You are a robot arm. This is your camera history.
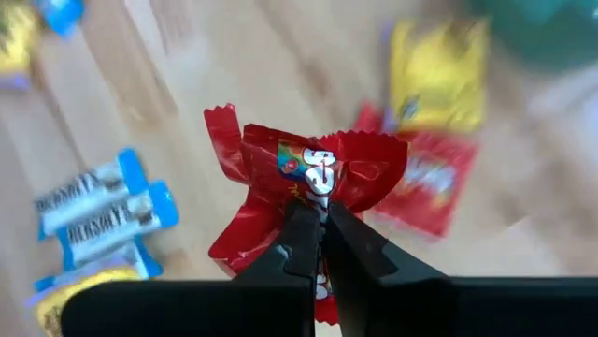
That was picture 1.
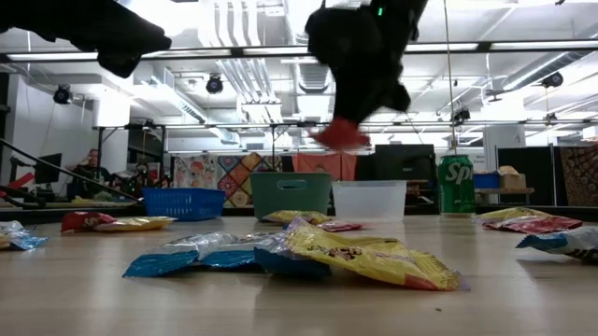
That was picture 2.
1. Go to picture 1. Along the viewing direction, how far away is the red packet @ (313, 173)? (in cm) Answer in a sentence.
The red packet @ (313, 173) sits about 10.1 cm away.
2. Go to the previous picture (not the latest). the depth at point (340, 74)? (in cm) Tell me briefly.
Depth: 22.7 cm.
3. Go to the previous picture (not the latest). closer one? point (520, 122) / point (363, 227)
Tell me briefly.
Point (363, 227).
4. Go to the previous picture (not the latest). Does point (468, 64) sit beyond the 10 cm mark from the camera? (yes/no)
Yes.
